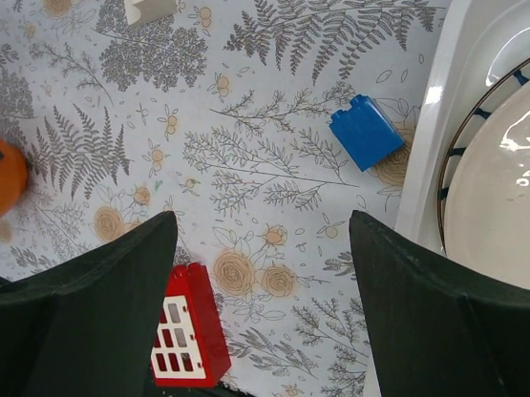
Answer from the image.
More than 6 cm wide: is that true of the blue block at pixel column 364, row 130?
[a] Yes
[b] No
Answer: [b] No
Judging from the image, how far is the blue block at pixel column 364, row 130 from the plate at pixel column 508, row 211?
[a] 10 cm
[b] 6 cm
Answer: [a] 10 cm
